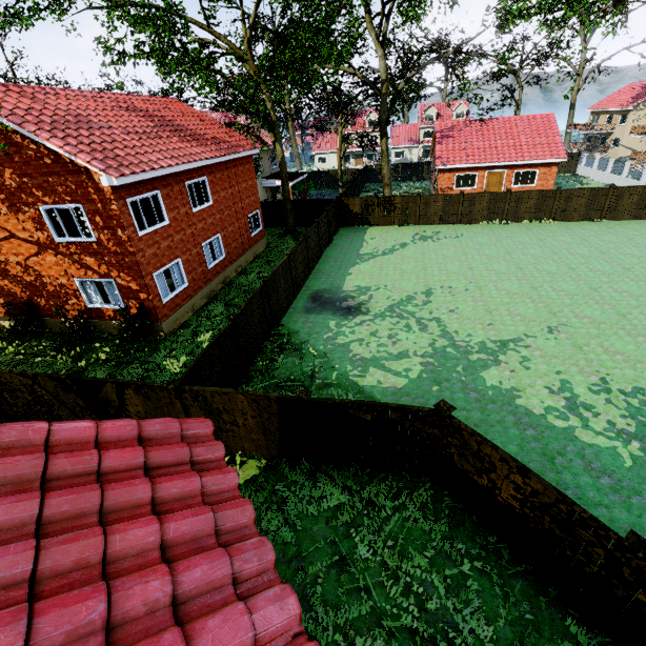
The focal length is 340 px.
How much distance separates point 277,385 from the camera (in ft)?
38.7

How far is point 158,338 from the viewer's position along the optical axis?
15100 mm

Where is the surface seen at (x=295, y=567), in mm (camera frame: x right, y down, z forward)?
(-564, 4964, 6875)

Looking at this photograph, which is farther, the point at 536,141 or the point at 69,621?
the point at 536,141

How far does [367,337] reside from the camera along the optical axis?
13956 millimetres

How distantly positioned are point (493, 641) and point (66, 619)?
20.8 ft

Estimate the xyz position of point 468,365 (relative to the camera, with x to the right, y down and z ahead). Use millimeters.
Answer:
(5157, 1502, 11867)

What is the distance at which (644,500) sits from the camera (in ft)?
24.6

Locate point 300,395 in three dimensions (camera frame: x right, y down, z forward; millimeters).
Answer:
(-504, 1611, 7559)

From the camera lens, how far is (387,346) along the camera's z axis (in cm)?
1326

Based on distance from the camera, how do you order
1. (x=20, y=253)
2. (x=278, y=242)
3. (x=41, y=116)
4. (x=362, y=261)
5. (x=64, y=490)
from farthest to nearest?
(x=278, y=242)
(x=362, y=261)
(x=20, y=253)
(x=41, y=116)
(x=64, y=490)

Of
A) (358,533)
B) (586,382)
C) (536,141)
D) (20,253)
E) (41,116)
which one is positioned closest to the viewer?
(358,533)

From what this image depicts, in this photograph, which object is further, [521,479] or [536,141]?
[536,141]

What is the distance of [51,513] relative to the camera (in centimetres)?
322

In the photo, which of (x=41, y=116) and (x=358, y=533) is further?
(x=41, y=116)

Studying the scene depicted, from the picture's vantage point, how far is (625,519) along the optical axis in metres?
7.19

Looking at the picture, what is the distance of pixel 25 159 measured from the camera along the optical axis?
12135 mm

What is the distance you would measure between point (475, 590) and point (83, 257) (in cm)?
1661

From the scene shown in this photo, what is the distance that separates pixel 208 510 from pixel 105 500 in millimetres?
1049

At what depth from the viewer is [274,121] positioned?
938 inches

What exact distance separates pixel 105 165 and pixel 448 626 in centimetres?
1542

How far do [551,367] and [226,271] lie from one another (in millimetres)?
16781

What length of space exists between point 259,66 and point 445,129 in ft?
64.6
